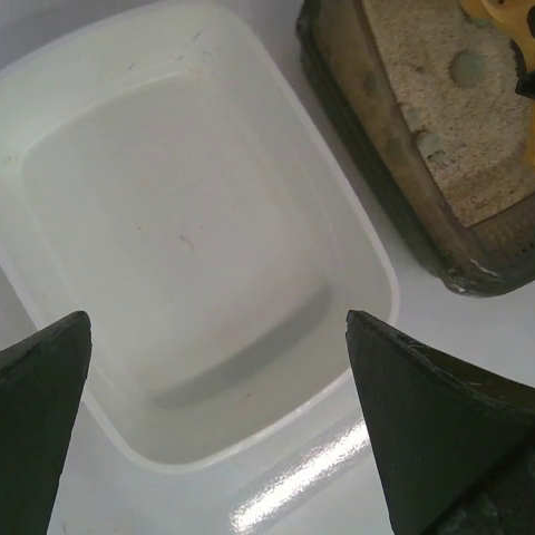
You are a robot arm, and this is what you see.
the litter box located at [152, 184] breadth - 27.6 centimetres
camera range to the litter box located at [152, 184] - 42.6 centimetres
